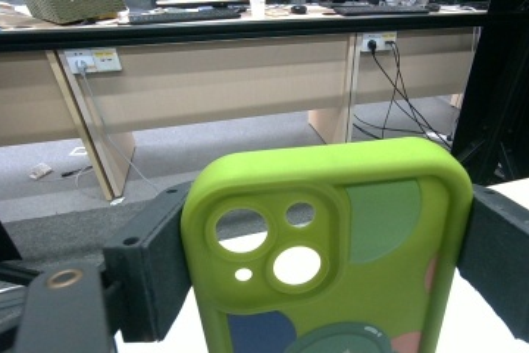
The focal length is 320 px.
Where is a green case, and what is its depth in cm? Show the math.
Position in the image: (378, 193)
Endpoints: (184, 245), (459, 245)
Apparent size = 459 - 184 = 275 px
Real size ≈ 7.0 cm
Distance from the camera = focal length * real size / apparent size = 320 * 7.0 / 275 = 8.1 cm
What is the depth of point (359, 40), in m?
1.45
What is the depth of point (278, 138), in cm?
212.4
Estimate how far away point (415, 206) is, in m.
0.08
